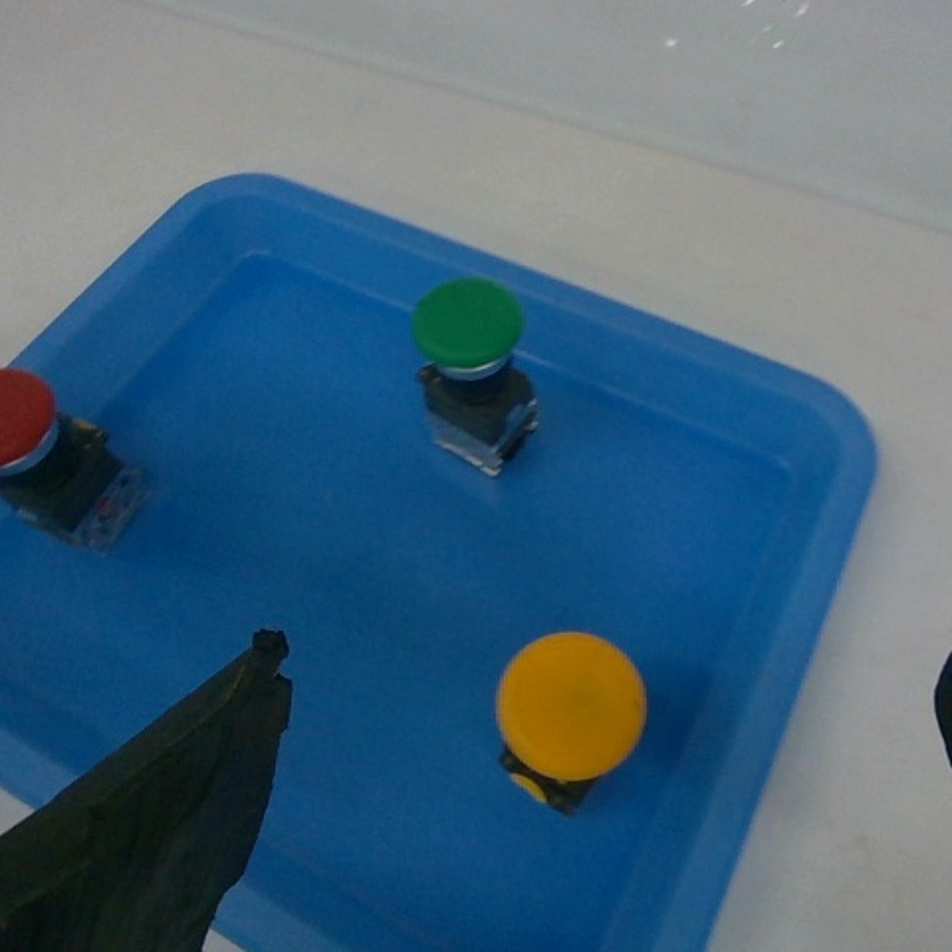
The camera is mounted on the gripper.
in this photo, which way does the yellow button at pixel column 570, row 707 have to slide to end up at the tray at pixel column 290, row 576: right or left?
Left.
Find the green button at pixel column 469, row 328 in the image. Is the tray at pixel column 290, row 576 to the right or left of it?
Left.
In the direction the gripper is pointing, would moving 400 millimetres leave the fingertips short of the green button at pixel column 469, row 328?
No.
